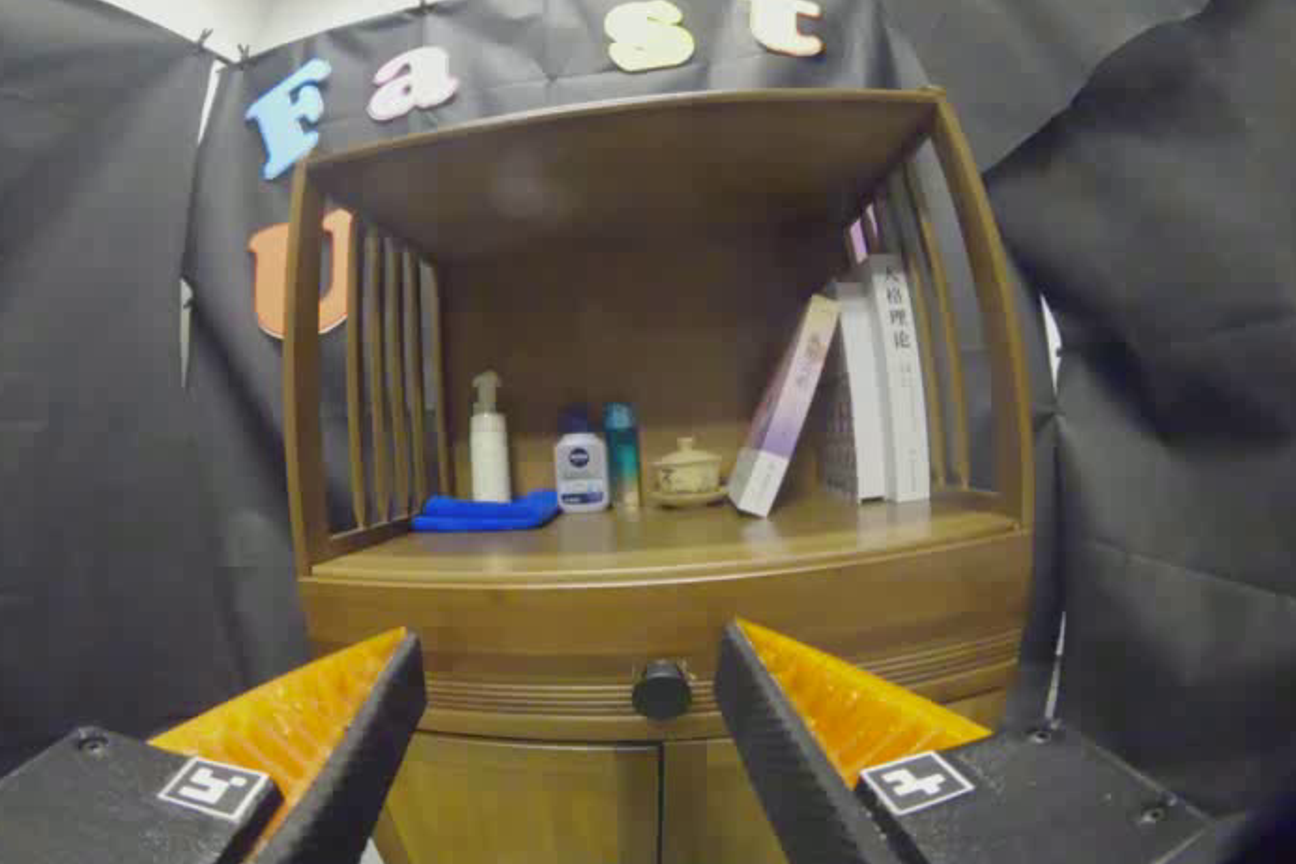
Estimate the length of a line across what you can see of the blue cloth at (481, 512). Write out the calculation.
Physical span ≈ 15.4 cm
Edge pixels: (415, 516), (557, 508)
Span in pixels = √((557 - 415)² + (516 - 508)²) = 142 px
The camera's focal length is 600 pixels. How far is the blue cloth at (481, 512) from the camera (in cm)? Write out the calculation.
Depth = focal length × physical span / span in pixels = 600 × 15.4 / 142 = 65.1 cm
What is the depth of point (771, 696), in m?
0.105
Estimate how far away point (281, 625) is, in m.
1.139
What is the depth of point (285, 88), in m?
1.267
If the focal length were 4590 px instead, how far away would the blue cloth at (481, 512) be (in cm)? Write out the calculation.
Depth = focal length × physical span / span in pixels = 4590 × 15.4 / 142 = 497.8 cm
